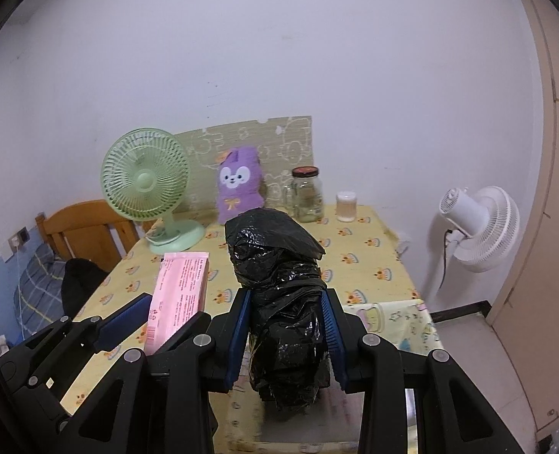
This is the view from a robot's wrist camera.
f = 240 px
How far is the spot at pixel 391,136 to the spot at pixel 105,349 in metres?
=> approx. 0.774 meters
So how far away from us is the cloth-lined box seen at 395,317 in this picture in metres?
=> approx. 0.234 meters
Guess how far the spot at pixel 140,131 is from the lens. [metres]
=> approx. 0.406 meters
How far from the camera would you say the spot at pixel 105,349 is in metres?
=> approx. 0.096 meters
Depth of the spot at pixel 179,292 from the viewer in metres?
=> approx. 0.143 meters
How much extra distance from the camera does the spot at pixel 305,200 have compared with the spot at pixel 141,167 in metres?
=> approx. 0.187 meters
